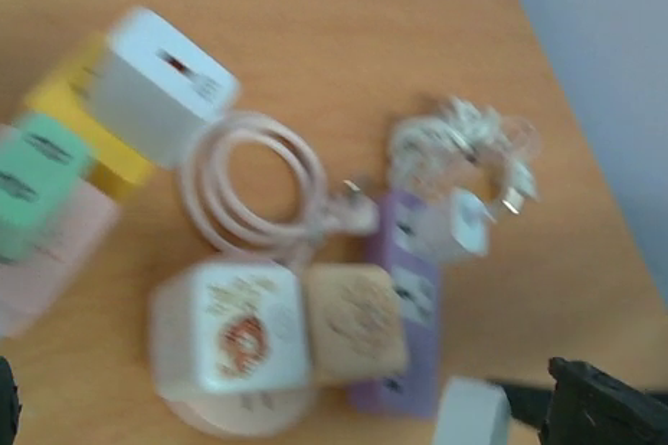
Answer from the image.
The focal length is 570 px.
Am I right that the white adapter located at (159, 90) is wider than 8 centimetres? Return a boolean.
Answer: false
Of the two, the yellow block located at (121, 172) and the purple power strip, which one is farther back? Tell me briefly.
Answer: It would be the purple power strip.
